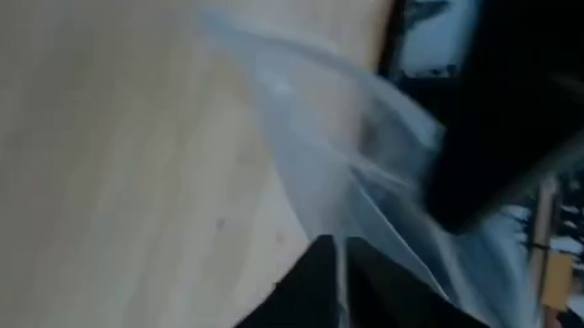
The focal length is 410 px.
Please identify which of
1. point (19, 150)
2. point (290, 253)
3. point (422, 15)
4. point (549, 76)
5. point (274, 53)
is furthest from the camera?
point (422, 15)

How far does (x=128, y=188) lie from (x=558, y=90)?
0.21m

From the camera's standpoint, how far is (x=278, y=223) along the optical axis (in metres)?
0.34

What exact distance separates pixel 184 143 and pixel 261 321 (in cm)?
20.4

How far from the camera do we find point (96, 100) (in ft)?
0.68

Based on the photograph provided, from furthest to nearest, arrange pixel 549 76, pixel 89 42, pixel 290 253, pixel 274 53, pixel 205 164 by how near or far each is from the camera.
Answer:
pixel 290 253
pixel 274 53
pixel 205 164
pixel 89 42
pixel 549 76

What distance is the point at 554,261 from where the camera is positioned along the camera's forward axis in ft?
5.97

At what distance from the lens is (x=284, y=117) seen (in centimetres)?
33.0

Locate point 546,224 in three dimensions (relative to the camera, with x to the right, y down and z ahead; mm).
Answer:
(1211, 289, 1920)

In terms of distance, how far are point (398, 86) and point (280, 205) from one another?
0.22 metres

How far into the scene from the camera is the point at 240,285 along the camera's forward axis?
1.004 feet

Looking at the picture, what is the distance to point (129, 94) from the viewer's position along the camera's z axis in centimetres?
22.1

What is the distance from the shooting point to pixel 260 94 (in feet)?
1.00

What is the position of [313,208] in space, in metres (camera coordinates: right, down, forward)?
(0.020, 0.041, 0.376)

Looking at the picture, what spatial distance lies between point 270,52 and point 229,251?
0.15 metres

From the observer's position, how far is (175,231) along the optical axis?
25.3 cm

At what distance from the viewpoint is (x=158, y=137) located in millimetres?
238

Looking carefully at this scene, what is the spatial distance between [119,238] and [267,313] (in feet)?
0.60

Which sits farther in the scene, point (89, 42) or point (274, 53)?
point (274, 53)

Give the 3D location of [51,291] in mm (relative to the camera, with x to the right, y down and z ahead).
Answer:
(-115, 61, 196)

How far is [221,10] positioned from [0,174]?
0.516ft

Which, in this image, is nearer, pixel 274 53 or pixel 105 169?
pixel 105 169

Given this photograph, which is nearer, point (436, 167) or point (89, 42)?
point (436, 167)
